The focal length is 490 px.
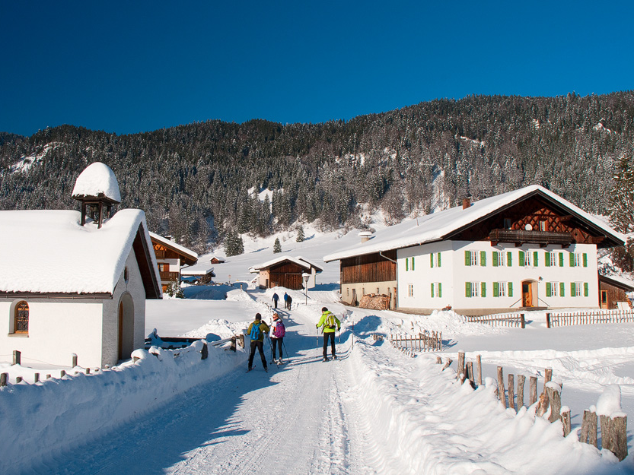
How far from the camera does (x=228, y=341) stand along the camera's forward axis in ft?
54.1

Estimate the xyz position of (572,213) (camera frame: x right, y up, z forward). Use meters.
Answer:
(17.55, 1.62, 34.30)

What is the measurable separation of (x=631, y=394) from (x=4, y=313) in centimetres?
1647

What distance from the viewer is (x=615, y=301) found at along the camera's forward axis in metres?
38.9

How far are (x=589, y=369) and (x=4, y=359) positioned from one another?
680 inches

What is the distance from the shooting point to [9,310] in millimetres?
13895

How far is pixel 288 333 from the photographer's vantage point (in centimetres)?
2546

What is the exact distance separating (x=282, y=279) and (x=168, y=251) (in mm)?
16949

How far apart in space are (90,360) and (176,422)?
21.3 ft

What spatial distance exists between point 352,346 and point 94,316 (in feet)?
28.9

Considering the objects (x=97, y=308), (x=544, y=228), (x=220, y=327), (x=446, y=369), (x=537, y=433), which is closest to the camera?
(x=537, y=433)

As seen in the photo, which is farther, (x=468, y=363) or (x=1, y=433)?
(x=468, y=363)

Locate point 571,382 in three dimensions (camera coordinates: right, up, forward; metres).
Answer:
(6.59, -3.78, 12.95)

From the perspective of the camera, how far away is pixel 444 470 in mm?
4875

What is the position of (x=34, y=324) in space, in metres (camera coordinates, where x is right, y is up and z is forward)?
(-8.11, -2.52, 13.64)

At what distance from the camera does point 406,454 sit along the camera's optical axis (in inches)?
240

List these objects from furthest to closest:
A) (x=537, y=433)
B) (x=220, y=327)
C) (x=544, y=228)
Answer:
(x=544, y=228) > (x=220, y=327) > (x=537, y=433)

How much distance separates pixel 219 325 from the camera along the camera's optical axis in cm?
2401

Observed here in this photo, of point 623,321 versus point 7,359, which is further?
point 623,321

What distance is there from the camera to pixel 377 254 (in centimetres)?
4167

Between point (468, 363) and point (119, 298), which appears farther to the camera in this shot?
point (119, 298)

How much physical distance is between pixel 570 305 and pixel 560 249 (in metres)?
3.90

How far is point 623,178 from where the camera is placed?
49.6m
